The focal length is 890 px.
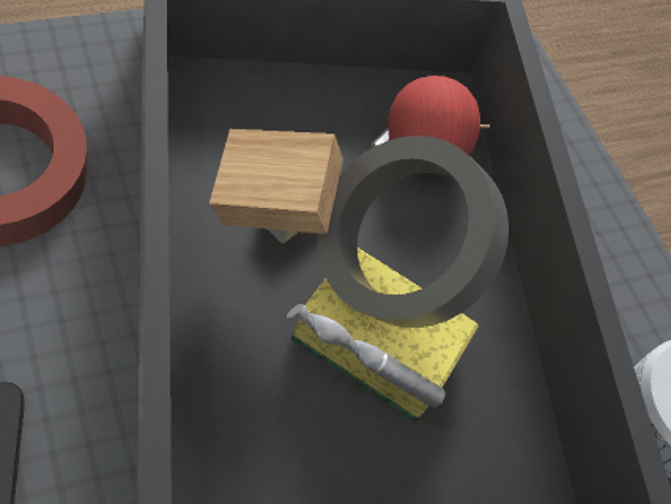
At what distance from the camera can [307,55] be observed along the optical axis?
651 mm

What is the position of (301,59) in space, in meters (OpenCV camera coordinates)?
(-0.025, -0.141, 0.653)

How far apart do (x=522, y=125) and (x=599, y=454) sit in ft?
0.717

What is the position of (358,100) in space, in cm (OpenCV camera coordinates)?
(1.6, -11.0, 64.9)

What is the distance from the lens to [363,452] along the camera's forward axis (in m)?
0.509

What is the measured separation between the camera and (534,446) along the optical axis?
1.755 feet

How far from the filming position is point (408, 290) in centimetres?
52.5

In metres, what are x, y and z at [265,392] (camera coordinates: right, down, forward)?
(-0.040, 0.081, 0.515)

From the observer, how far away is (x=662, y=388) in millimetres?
537

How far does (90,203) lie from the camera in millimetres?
558

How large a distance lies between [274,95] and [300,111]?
2.2 cm

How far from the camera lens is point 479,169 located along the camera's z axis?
469 millimetres

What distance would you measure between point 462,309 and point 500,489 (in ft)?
0.376

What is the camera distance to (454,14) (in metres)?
0.633

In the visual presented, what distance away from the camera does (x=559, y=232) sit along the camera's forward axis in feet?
1.792
